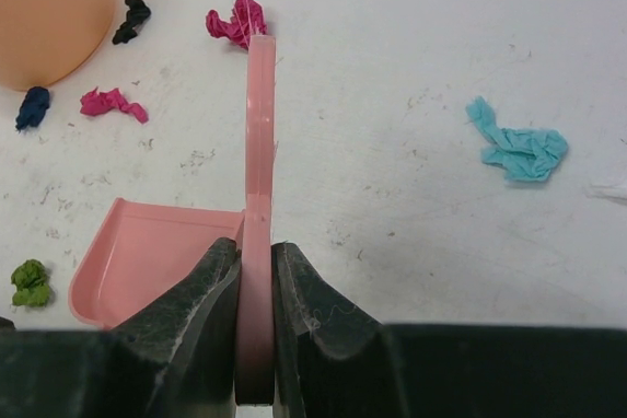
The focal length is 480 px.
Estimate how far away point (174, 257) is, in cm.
42.3
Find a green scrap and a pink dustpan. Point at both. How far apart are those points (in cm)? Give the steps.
Green scrap: at (31, 275), depth ≈ 45.3 cm
Pink dustpan: at (153, 240), depth ≈ 44.1 cm
Offset across the image ≈ 12.6 cm
Depth offset = 45.3 - 44.1 = 1.2 cm
Total distance = √(offset across the image² + depth offset²) = √(12.6² + 1.2²) = 12.7 cm
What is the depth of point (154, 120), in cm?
51.4
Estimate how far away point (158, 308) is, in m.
0.088
